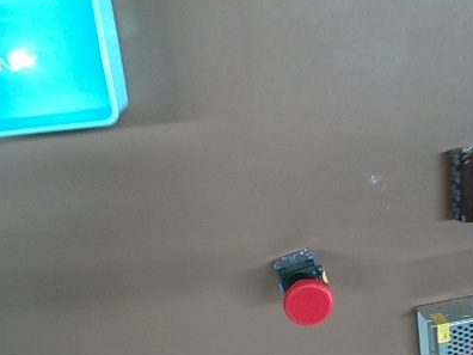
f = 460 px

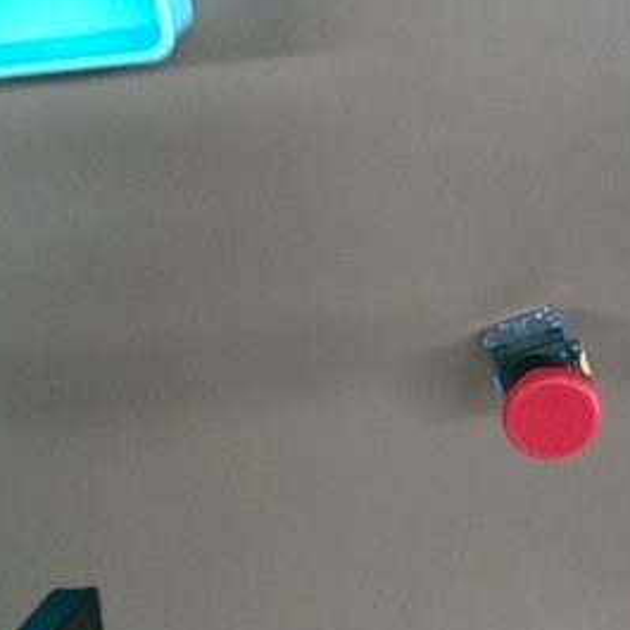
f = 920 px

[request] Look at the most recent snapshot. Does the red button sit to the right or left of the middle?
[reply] right
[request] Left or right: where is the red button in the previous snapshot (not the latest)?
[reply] right
